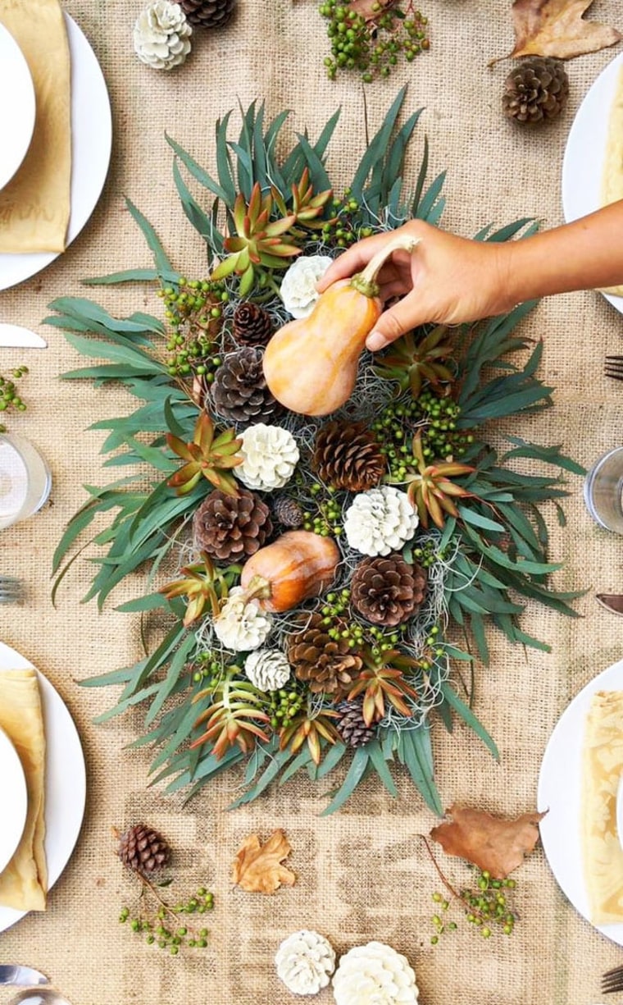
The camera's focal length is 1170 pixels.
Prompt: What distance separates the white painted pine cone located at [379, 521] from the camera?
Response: It's roughly 97.4 centimeters from the lens.

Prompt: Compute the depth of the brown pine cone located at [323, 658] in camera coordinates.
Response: Approximately 99.3 centimeters.

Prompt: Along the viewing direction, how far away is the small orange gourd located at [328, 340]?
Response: 91.1 centimeters, roughly.

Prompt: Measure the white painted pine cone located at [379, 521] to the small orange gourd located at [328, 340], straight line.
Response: Approximately 16.1 centimeters.

